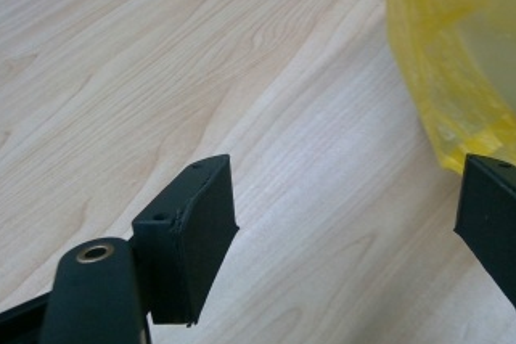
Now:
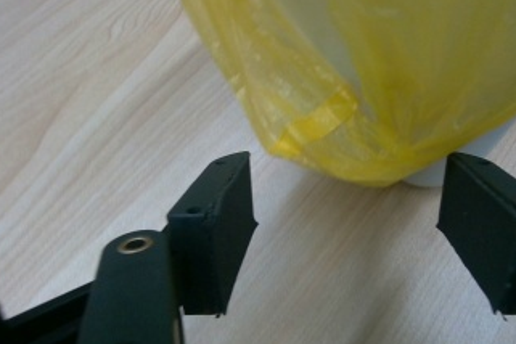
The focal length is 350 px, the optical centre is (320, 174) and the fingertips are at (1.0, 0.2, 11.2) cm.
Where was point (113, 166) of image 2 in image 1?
[265, 160]
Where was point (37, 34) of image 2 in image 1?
[191, 41]
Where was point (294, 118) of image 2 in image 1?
[464, 138]
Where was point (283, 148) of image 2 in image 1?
[452, 163]
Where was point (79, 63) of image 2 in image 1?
[228, 68]
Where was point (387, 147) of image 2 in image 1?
out of view
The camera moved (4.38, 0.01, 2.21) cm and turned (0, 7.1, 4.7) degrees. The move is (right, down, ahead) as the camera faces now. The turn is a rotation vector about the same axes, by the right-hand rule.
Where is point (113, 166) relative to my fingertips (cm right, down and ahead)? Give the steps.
Same point in image 1: (265, 160)
Lens distortion: small
With the camera's turn undone = (265, 160) rotated by (0, -7.1, -4.7) degrees = (218, 166)
Disparity in x = 218 − 113 = 105 px
Pixels from centre = 218 − 320 = -102 px
Depth = (focal length × move right − pixels from centre × move ahead) / disparity = (350 × 4.38 − (-102) × 2.21) / 105 = (1533 − (-225.42)) / 105 = 1758.42 / 105 = 16.7 cm
Right of the camera = (x − centre x) × depth / focal length = (113 − 320) × 16.7 / 350 = -9.9 cm
Down from the camera = (y − centre y) × depth / focal length = (166 − 174) × 16.7 / 350 = -0.4 cm
Offset = (right, down, depth) − fingertips = (-9.9, -0.4, 16.7) − (1.0, 0.2, 11.2) = (-10.9, -0.6, 5.5) cm
Between the fingers? no
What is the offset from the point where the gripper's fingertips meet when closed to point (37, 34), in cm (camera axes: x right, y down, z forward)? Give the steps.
Same point in image 1: (191, 41)
Lens distortion: small
With the camera's turn undone = (191, 41) rotated by (0, -7.1, -4.7) degrees = (128, 47)
Disparity in x = 128 − 37 = 91 px
Pixels from centre = 128 − 320 = -192 px
Depth = (focal length × move right − pixels from centre × move ahead) / disparity = (350 × 4.38 − (-192) × 2.21) / 91 = (1533 − (-424.32)) / 91 = 1957.32 / 91 = 21.5 cm
Right of the camera ≈ -17.6 cm
Down from the camera ≈ -8.6 cm
Offset = (right, down, depth) − fingertips = (-17.6, -8.6, 21.5) − (1.0, 0.2, 11.2) = (-18.6, -8.8, 10.3) cm
Between the fingers? no
